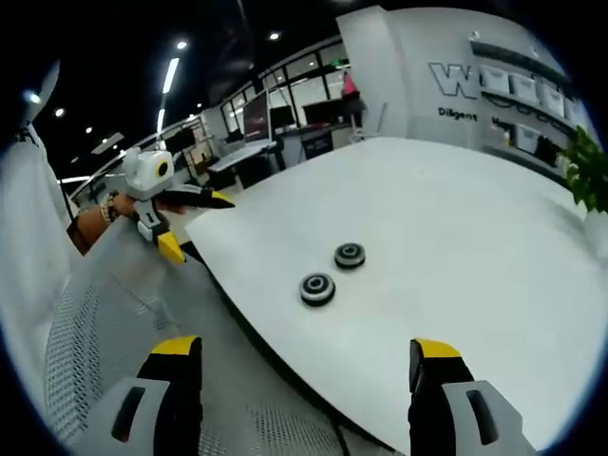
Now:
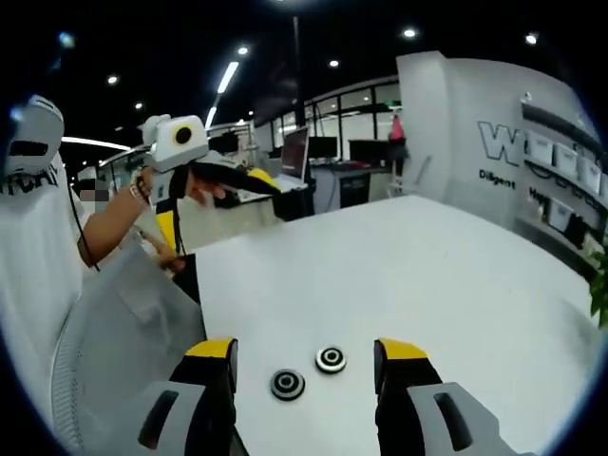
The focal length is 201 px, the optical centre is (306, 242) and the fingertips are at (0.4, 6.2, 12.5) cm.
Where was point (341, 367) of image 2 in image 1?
[361, 260]
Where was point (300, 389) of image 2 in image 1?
[331, 289]
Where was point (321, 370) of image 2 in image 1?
[343, 266]
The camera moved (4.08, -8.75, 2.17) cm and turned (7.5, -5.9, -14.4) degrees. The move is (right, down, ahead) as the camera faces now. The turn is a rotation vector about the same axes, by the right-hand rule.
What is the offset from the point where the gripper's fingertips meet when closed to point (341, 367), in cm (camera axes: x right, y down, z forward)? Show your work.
In image 1: (361, 260)
Lens distortion: too large to triangulate
Depth by eye ≈ 22.1 cm
Right of the camera ≈ 4.5 cm
Down from the camera ≈ 16.1 cm
From the fingertips = (right, down, depth) - fingertips = (4.5, 16.1, 22.1) - (0.4, 6.2, 12.5) = (4.1, 9.9, 9.6) cm
Would closing now pinch that exact spot? no
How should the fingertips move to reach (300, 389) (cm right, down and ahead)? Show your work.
In image 1: (331, 289)
Lens distortion: too large to triangulate
Depth by eye ≈ 19.5 cm
Right of the camera ≈ -0.7 cm
Down from the camera ≈ 17.8 cm
From the fingertips = (right, down, depth) - fingertips = (-0.7, 17.8, 19.5) - (0.4, 6.2, 12.5) = (-1.1, 11.6, 7.0) cm
Would closing now pinch that exact spot? no
